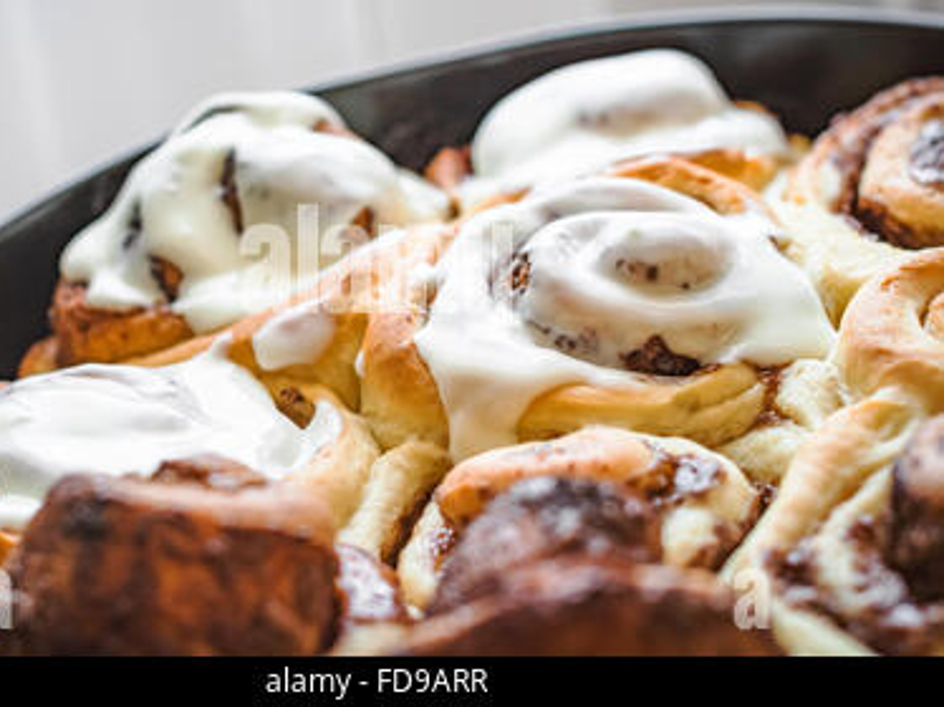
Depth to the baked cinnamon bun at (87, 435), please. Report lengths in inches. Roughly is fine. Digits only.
14

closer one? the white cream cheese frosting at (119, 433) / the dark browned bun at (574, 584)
dark browned bun

